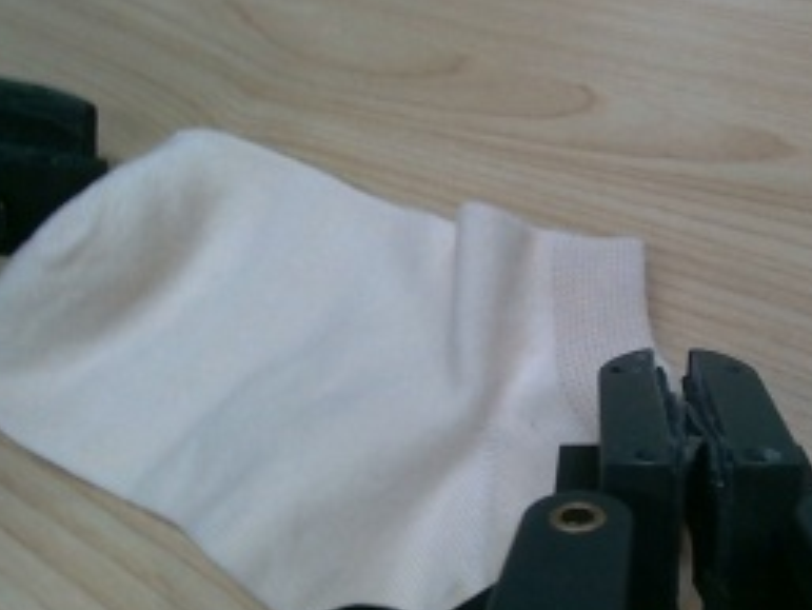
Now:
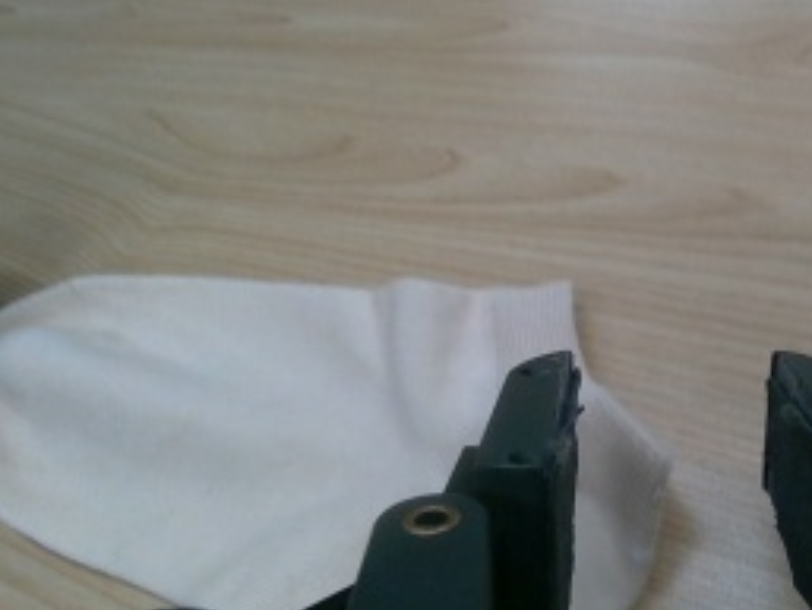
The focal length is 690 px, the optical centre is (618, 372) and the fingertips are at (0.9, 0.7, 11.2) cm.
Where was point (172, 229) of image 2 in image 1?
[254, 139]
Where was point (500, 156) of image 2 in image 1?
[641, 100]
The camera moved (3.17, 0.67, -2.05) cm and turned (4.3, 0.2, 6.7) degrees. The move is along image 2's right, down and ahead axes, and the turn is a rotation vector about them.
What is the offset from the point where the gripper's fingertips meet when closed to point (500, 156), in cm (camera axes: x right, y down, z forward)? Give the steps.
Match in image 1: (641, 100)
Lens distortion: small
Corrected for the turn = (641, 100) rotated by (-4.3, -0.2, -6.7) degrees = (610, 157)
Shift in x = 610 - 500 = 110 px
Pixels from centre = 610 - 618 = -8 px
Depth = (focal length · move right - pixels from centre · move ahead) / shift = (690 · 3.17 - (-8) · (-2.05)) / 110 = (2187.3 - 16.4) / 110 = 2170.9 / 110 = 19.7 cm
Right of the camera = (x - centre x) · depth / focal length = (500 - 618) · 19.7 / 690 = -3.4 cm
Down from the camera = (y - centre y) · depth / focal length = (156 - 372) · 19.7 / 690 = -6.2 cm
Offset = (right, down, depth) - fingertips = (-3.4, -6.2, 19.7) - (0.9, 0.7, 11.2) = (-4.3, -6.9, 8.5) cm
If I closed now, would that point be between the fingertips? no
